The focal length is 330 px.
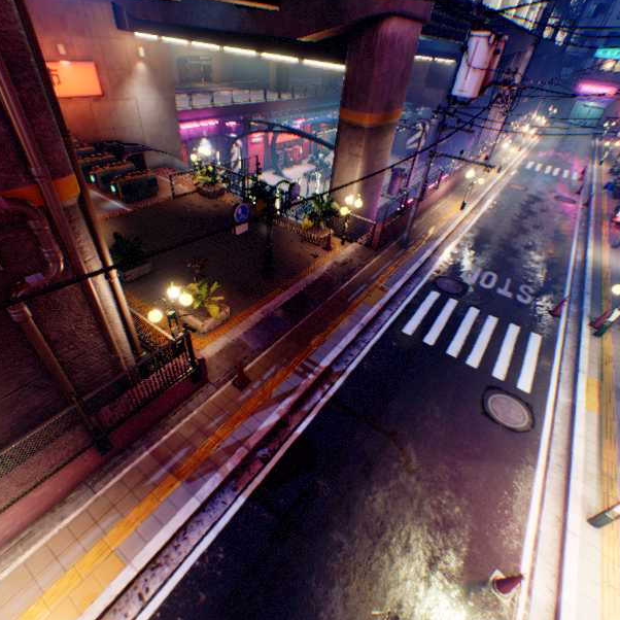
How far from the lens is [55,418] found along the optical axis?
5.14 metres

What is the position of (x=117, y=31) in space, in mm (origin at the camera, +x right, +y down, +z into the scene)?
(-11115, -16099, 19273)

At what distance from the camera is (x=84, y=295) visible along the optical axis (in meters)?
6.46

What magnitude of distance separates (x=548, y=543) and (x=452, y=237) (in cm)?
1409

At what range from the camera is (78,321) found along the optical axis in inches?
259

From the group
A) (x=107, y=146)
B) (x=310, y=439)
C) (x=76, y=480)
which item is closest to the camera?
(x=76, y=480)

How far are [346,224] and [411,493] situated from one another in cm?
1049

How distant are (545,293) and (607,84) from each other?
62.2m

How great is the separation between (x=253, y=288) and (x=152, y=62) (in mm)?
19791

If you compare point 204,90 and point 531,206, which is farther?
point 204,90

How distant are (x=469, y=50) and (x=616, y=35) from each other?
213ft

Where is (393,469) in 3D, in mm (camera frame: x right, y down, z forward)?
(1942, 3688, 7578)

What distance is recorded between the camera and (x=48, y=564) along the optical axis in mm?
5476

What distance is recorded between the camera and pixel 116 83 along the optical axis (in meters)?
20.3

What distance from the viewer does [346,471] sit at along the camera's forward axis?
293 inches

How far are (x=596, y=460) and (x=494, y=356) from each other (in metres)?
3.64

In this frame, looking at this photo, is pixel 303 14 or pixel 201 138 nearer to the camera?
pixel 303 14

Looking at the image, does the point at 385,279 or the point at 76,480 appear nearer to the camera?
the point at 76,480

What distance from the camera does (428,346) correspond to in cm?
1089

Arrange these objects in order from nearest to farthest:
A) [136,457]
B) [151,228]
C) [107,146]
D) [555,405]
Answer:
[136,457] → [555,405] → [151,228] → [107,146]

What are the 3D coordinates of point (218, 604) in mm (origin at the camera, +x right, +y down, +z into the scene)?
(-1544, 4983, 5472)

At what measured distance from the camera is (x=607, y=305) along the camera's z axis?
13.5m

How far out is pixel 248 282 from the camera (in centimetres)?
1202
